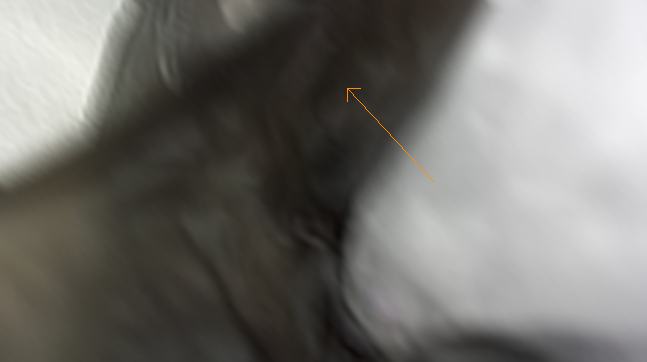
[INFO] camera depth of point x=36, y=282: 3.6 in
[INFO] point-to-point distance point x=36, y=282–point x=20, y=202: 0.9 in
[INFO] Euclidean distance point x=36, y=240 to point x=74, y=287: 0.6 in
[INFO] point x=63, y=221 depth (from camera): 3.5 in
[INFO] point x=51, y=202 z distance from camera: 3.5 in
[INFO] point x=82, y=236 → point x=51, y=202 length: 0.4 in
